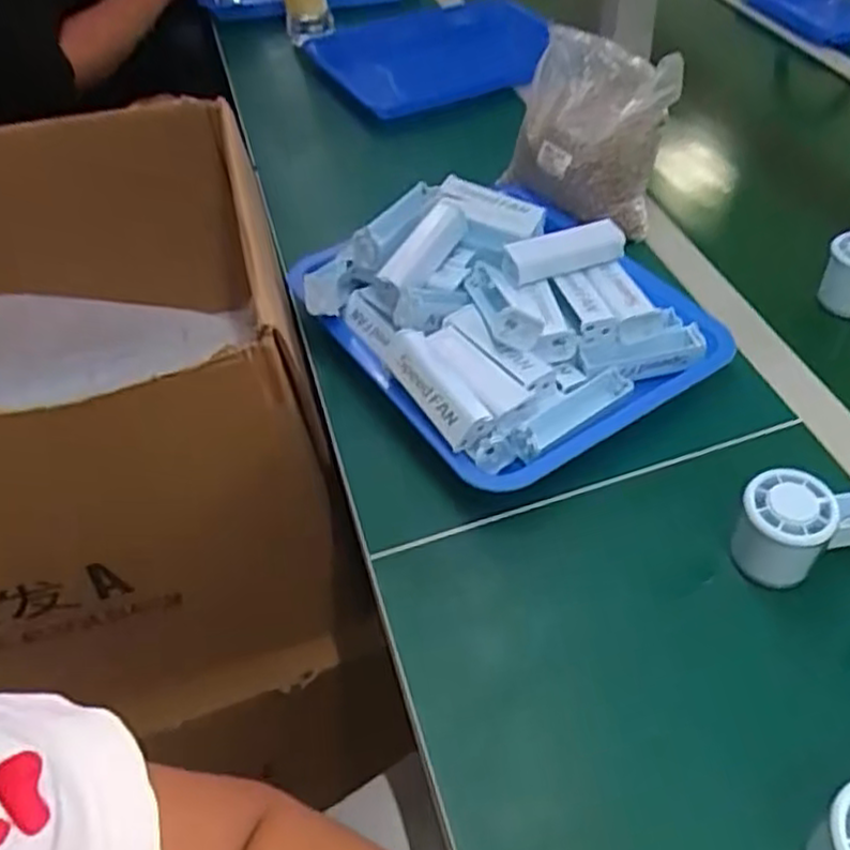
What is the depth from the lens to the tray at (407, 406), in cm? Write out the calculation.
Edges: (299, 303), (723, 325)
Real span across the line of sight ≈ 34.9 cm
Apparent span = sqrt((723 - 299)^2 + (325 - 303)^2) = 425 px
Focal length ≈ 760 px
Depth = focal length * real span / apparent span = 760 * 34.9 / 425 = 62.4 cm
